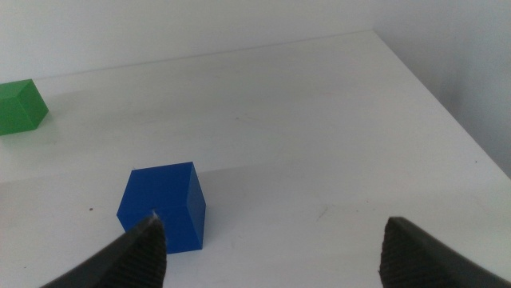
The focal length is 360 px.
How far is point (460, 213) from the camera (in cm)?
27.2
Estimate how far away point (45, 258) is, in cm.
29.6
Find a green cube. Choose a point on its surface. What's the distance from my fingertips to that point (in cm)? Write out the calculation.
Where the fingertips would meet: pixel (272, 243), depth ~ 11.9 cm
Green cube: pixel (21, 104), depth ~ 46.5 cm
Ahead = object depth - fingertip depth = 46.5 - 11.9 = 34.6 cm
Right of the fingertips ~ -30.1 cm
Down from the fingertips ~ -8.5 cm
Straight-line distance = sqrt(ahead**2 + right**2 + down**2) = sqrt(34.6**2 + (-30.1)**2 + (-8.5)**2) = 46.6 cm
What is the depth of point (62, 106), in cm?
53.6
